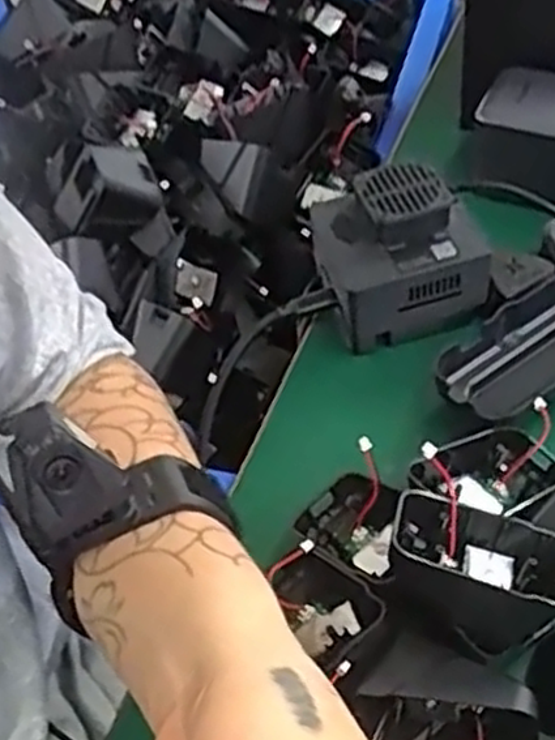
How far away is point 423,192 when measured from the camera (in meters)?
0.469

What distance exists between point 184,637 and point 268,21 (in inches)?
23.75

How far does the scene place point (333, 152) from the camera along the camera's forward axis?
61.5cm

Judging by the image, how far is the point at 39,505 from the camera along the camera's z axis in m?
0.264

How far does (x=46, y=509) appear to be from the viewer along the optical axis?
0.265m

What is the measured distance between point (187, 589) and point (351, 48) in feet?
2.080

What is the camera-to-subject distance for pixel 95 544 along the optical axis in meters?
0.295

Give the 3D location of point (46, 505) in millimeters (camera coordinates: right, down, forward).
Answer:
(-69, 42, 264)

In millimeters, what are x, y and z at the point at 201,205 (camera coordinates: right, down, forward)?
(-47, -100, 619)

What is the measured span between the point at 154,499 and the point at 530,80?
0.349 meters

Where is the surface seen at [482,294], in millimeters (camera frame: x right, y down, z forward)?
(108, -36, 470)

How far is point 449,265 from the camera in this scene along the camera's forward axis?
451 millimetres

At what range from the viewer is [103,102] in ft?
2.159

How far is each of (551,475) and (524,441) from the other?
0.077 ft

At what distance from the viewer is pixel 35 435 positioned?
0.272m

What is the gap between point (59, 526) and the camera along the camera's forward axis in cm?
26.7
